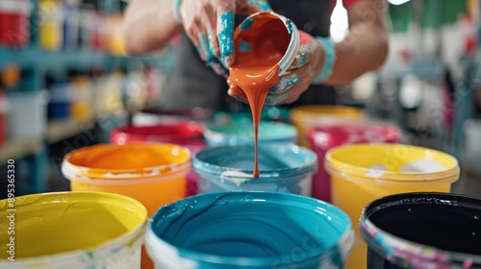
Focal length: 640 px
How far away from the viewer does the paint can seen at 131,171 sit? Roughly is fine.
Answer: 77 centimeters.
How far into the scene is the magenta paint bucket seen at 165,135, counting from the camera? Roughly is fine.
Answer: 106 centimeters.
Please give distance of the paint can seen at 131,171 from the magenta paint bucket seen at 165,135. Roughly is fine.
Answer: 29 centimeters.
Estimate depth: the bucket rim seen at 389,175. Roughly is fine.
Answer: 77 centimeters.
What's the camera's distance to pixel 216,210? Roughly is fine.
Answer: 72 centimeters.
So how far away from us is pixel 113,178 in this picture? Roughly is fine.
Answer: 77 centimeters.
